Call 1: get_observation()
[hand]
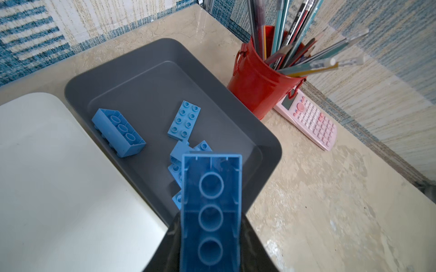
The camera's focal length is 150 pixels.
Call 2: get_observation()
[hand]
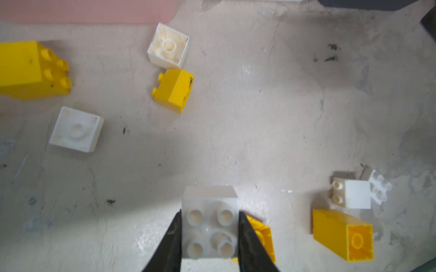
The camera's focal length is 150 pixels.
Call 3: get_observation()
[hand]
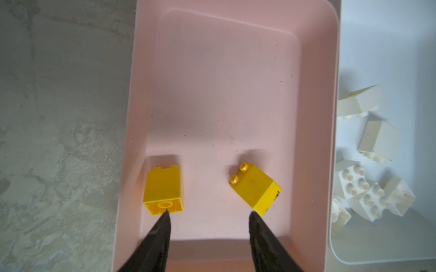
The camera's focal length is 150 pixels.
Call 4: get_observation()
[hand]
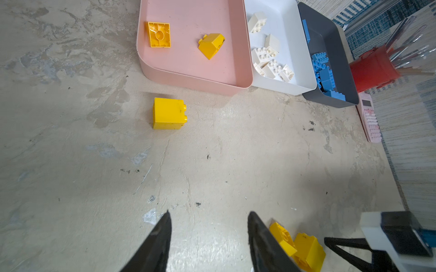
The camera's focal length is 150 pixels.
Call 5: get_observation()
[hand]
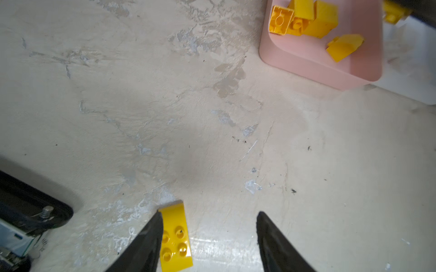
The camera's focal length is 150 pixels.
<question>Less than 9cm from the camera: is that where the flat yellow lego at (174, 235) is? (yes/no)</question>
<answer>no</answer>
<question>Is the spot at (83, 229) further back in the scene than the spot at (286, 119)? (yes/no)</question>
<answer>no</answer>
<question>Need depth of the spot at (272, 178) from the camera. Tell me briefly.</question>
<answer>Looks like 21.2cm.</answer>
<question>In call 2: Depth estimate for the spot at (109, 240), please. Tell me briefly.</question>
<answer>14.4cm.</answer>
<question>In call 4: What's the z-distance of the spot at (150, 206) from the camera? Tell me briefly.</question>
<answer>I'd say 19.3cm.</answer>
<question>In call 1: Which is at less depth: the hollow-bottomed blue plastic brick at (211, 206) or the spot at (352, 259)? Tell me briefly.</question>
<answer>The hollow-bottomed blue plastic brick at (211, 206), I think.</answer>
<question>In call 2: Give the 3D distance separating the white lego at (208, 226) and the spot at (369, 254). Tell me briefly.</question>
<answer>Around 18.2cm, point to point.</answer>
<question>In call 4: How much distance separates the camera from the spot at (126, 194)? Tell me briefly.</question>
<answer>Roughly 18.6cm from the viewpoint.</answer>
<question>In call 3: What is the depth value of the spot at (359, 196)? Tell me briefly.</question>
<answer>Depth: 17.8cm.</answer>
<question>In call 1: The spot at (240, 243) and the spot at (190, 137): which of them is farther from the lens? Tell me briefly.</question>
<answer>It's the spot at (190, 137).</answer>
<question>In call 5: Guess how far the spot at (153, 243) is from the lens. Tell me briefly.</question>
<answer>Somewhere near 8.1cm.</answer>
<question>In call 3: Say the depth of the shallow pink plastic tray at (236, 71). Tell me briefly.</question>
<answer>Around 17.3cm.</answer>
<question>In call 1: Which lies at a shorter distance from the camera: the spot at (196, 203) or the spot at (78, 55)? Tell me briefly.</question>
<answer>The spot at (196, 203), it seems.</answer>
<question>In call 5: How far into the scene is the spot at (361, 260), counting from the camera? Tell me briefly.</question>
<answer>It's roughly 21.0cm from the lens.</answer>
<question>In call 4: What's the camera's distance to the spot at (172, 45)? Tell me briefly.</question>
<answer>The camera is 26.3cm from the spot at (172, 45).</answer>
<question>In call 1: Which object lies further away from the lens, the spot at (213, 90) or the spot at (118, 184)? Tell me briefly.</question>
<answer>I think the spot at (213, 90).</answer>
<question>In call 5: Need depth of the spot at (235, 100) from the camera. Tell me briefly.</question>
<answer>Looks like 22.4cm.</answer>
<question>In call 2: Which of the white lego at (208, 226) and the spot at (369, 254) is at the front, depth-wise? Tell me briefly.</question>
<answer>The white lego at (208, 226) is closest.</answer>
